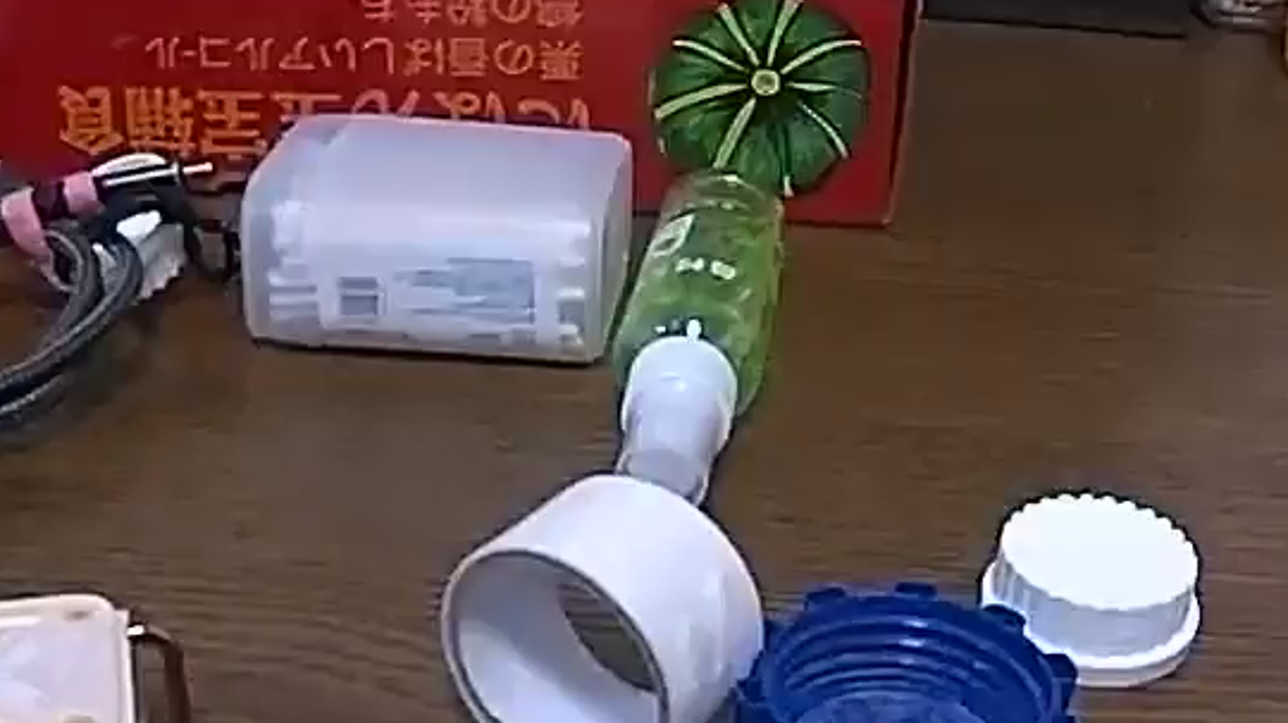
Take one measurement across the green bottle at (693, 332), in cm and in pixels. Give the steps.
Physical span ≈ 3.1 cm
Opposite edges: (624, 310), (765, 355)
Apparent span = √((765 − 624)² + (355 − 310)²) = 148 px
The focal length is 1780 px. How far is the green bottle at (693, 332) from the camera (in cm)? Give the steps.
Distance from the camera = focal length × physical span / apparent span = 1780 × 3.1 / 148 = 37.3 cm
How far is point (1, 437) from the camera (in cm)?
38.8
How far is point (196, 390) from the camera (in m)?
0.404
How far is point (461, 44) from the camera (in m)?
0.476
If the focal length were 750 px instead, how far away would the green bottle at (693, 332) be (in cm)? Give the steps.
Distance from the camera = focal length × physical span / apparent span = 750 × 3.1 / 148 = 15.7 cm
